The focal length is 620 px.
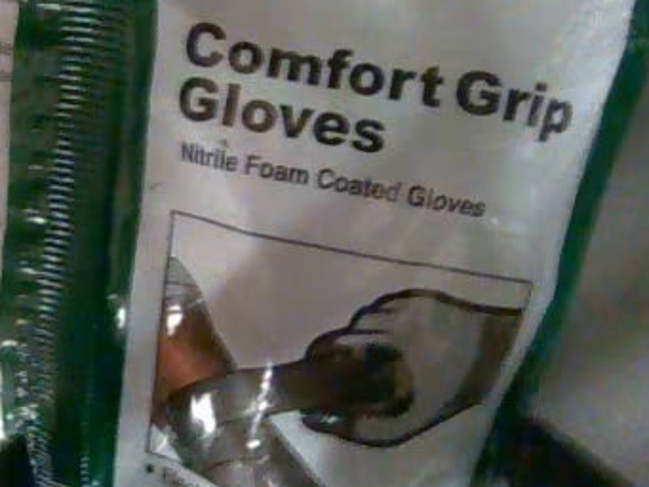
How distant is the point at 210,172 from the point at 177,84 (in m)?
0.012

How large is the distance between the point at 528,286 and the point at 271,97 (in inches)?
1.71

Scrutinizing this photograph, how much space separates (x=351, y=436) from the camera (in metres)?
0.087

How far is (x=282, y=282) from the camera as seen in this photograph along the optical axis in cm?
8.4

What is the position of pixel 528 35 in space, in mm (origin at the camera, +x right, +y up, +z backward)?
(26, 27, -82)

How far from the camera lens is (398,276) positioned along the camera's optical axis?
3.35 inches

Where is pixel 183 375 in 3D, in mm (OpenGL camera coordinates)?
(-20, -19, -85)

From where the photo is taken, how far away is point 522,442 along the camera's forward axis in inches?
3.35

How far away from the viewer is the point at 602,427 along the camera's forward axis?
0.318 ft

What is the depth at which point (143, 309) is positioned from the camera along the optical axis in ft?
0.280

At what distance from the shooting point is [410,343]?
0.086 meters

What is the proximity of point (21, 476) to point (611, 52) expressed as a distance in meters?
0.098

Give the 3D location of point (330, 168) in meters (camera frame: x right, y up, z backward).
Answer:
(0.000, 0.010, -0.083)

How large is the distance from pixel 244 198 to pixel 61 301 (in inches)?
1.27

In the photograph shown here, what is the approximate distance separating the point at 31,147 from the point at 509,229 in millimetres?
69

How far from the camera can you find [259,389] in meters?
0.086

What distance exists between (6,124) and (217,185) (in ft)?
0.113

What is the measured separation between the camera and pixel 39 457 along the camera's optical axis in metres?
0.089
